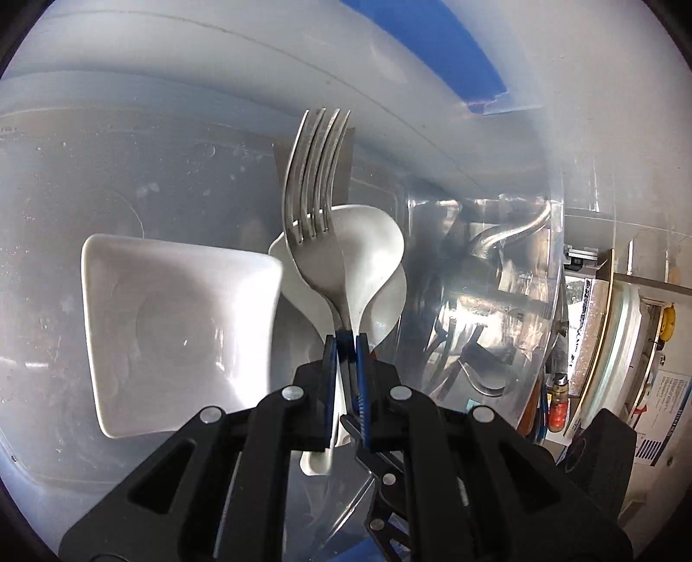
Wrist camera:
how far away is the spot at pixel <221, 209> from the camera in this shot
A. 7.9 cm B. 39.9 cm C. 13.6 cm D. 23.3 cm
C. 13.6 cm

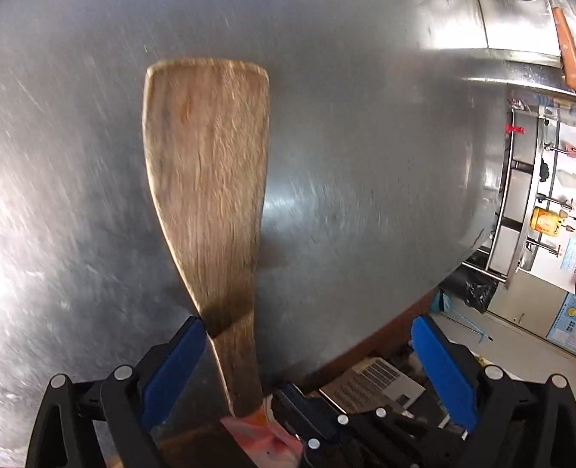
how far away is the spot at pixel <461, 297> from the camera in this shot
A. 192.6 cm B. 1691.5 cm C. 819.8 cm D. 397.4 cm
A. 192.6 cm

